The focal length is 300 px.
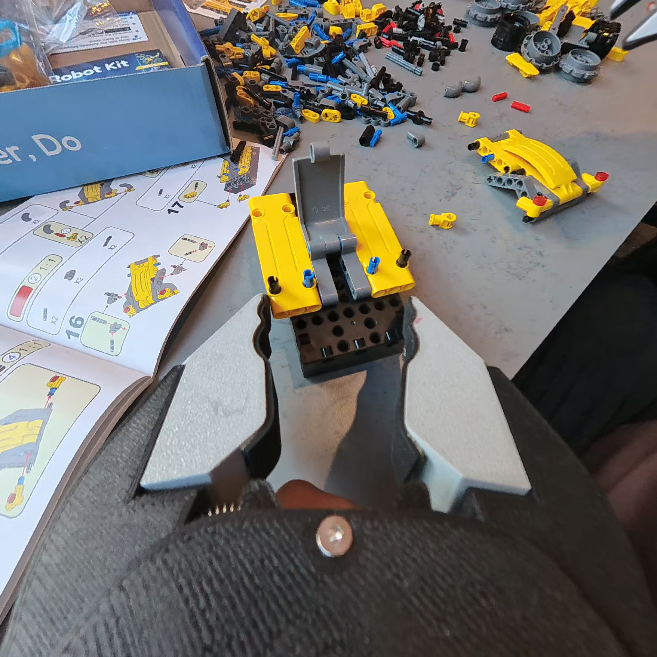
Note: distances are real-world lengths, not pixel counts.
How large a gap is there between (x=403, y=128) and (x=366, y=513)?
287 millimetres

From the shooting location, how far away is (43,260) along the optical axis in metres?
0.168

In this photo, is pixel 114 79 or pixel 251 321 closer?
pixel 251 321

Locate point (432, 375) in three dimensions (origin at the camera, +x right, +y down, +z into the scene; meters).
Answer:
(0.030, 0.013, 0.086)

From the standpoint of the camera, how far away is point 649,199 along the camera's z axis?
0.227 metres

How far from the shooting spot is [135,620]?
0.140ft

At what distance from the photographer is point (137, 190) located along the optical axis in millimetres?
203

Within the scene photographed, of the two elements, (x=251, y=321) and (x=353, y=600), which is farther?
(x=251, y=321)

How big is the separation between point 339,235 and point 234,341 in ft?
0.275

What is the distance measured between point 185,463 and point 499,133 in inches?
12.81

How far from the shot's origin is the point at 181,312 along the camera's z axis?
160 mm

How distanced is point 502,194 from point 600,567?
24.0cm

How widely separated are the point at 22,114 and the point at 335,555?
0.241 m

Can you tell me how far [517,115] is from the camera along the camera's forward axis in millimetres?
265

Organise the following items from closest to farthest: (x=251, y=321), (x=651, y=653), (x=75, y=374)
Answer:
(x=651, y=653), (x=251, y=321), (x=75, y=374)

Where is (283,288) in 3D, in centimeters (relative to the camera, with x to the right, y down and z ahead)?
(-2.1, -1.9, 14.4)

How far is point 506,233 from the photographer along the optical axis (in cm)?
20.6

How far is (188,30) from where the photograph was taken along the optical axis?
7.19 inches

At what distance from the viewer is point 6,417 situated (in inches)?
4.98

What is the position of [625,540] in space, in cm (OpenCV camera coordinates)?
(5.3, 3.7, 5.2)

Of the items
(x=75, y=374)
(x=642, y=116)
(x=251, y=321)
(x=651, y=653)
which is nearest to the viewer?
(x=651, y=653)

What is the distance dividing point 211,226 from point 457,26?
1.202 feet
